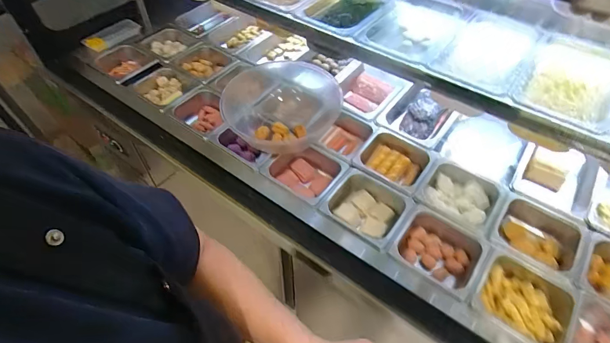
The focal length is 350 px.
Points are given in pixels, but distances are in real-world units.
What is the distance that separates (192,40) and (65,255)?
3.857 ft

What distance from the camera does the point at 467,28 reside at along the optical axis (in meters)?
0.954

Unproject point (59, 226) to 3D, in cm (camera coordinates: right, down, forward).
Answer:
(-14.6, 3.3, 20.9)

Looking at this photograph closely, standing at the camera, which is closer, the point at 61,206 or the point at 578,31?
the point at 61,206

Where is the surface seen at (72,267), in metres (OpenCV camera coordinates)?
(-0.137, 0.057, 0.207)

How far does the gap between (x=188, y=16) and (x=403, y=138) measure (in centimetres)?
102.6

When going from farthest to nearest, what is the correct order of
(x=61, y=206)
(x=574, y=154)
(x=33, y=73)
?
(x=33, y=73), (x=574, y=154), (x=61, y=206)

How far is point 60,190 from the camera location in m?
0.221

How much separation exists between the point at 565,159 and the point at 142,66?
4.223ft

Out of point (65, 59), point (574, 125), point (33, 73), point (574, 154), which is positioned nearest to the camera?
point (574, 125)

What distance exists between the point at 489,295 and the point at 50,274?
78.8cm

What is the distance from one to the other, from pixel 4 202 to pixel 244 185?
0.647 m

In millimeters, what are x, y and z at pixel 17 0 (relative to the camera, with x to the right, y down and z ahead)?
(-830, -495, 1011)

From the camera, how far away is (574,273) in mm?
707

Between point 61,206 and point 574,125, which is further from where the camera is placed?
point 574,125

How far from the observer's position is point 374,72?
110.7 cm

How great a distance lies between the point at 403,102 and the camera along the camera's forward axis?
108.1 cm

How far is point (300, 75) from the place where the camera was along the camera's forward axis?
1.123m

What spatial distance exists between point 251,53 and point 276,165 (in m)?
0.515

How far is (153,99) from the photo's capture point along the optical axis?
3.501 ft

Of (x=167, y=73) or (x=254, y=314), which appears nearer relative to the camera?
(x=254, y=314)

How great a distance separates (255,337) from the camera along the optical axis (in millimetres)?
380

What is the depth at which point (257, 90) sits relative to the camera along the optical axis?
3.775 ft
